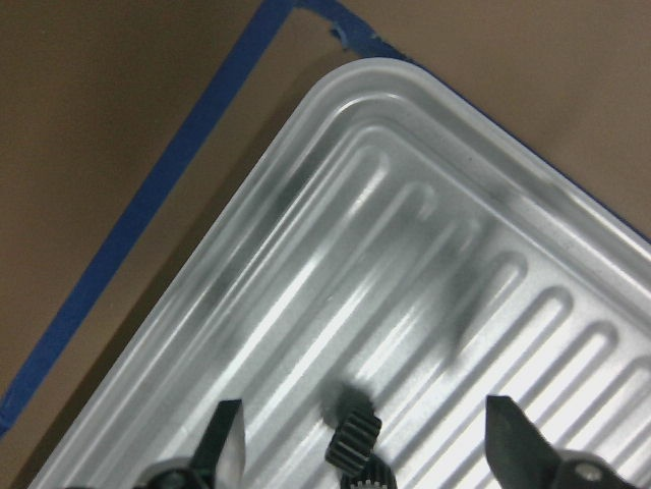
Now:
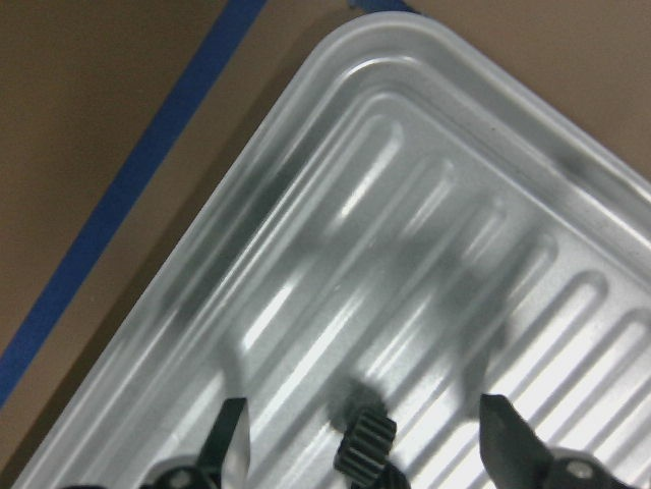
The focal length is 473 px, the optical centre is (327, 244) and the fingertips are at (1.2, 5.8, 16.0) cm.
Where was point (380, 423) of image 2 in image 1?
[367, 420]
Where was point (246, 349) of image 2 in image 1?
[249, 352]
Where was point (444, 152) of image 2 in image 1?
[425, 179]
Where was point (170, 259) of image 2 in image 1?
[185, 267]
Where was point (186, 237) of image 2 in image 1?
[200, 247]
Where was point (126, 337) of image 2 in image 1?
[143, 339]
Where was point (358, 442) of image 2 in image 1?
[347, 438]
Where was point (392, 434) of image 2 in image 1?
[377, 431]
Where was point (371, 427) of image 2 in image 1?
[358, 424]
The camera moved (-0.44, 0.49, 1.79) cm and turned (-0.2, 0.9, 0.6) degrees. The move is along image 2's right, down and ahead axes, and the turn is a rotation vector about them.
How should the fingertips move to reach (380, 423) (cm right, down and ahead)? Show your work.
In image 1: (367, 420)
Lens distortion: small
With the camera's turn undone = (367, 420) rotated by (0.2, -0.9, -0.6) degrees = (361, 418)
Parallax in x = 361 - 380 = -19 px
Pixels from centre = 361 - 327 = 34 px
Depth = (focal length * move right - pixels from centre * move ahead) / parallax = (473 * (-0.44) - 34 * 1.79) / (-19) = (-208.12 - 60.86) / (-19) = -268.98 / (-19) = 14.2 cm
Right of the camera = (x - centre x) * depth / focal length = (380 - 327) * 14.2 / 473 = 1.6 cm
Down from the camera = (y - centre y) * depth / focal length = (423 - 244) * 14.2 / 473 = 5.4 cm
From the fingertips = (right, down, depth) - fingertips = (1.6, 5.4, 14.2) - (1.2, 5.8, 16.0) = (0.4, -0.4, -1.8) cm
Between the fingers? yes
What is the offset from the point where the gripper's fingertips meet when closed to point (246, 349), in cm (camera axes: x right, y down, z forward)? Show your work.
In image 1: (249, 352)
Lens distortion: small
With the camera's turn undone = (249, 352) rotated by (0.2, -0.9, -0.6) degrees = (243, 351)
Parallax in x = 243 - 246 = -3 px, too small to triangulate
Estimated depth ≈ 15.6 cm
Right of the camera = (x - centre x) * depth / focal length = (246 - 327) * 15.6 / 473 = -2.7 cm
Down from the camera = (y - centre y) * depth / focal length = (349 - 244) * 15.6 / 473 = 3.5 cm
From the fingertips = (right, down, depth) - fingertips = (-2.7, 3.5, 15.6) - (1.2, 5.8, 16.0) = (-3.9, -2.3, -0.4) cm
Between the fingers? no
